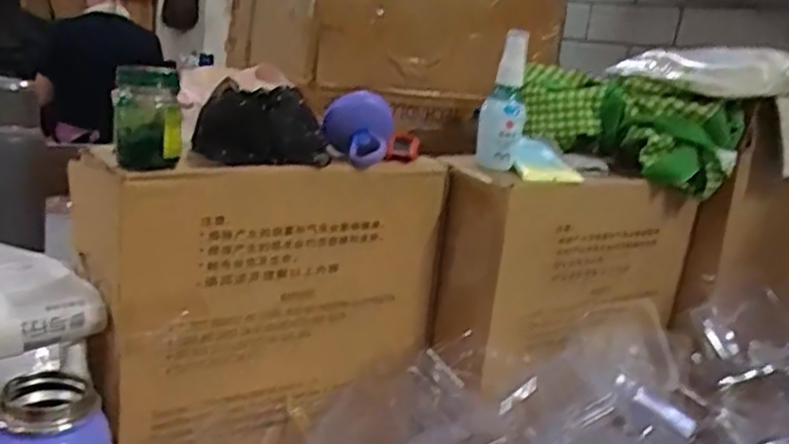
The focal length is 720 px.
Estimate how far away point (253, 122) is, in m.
0.523
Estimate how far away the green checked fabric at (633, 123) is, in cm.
70.4
